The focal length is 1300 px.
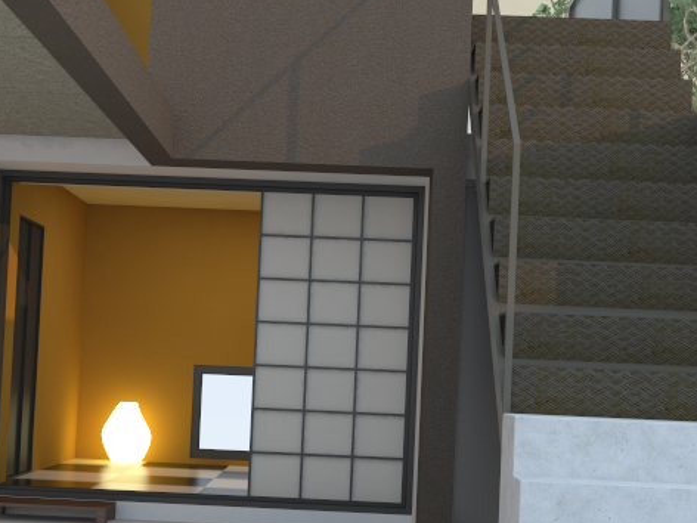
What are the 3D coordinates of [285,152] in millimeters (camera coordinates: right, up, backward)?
(-341, 585, -7085)

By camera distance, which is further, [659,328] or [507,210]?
[507,210]

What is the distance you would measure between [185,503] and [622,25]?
3.70 meters

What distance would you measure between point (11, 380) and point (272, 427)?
179 cm

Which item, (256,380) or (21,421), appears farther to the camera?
(21,421)

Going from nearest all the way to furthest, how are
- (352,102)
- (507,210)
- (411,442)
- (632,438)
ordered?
(632,438)
(507,210)
(352,102)
(411,442)

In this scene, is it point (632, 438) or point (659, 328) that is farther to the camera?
point (659, 328)

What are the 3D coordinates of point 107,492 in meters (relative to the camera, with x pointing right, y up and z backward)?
(-1.44, -1.38, -7.66)

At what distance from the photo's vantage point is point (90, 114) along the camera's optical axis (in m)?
6.70

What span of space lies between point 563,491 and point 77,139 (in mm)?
3993

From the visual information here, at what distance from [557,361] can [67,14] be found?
236cm

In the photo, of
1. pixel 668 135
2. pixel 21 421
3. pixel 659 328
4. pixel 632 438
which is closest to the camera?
pixel 632 438

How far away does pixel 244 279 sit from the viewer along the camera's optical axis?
34.5 ft

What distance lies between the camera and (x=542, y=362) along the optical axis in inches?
208

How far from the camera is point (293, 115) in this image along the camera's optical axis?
23.3 feet

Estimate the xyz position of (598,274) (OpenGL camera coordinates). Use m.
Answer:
(1.06, -0.06, -5.59)

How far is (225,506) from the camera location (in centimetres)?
759

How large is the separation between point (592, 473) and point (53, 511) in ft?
13.0

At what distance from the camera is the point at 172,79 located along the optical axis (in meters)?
7.12

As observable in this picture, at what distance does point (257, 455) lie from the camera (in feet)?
25.3

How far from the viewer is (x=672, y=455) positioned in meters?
4.68

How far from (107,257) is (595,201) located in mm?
5392

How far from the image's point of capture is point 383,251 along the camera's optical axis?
783 centimetres
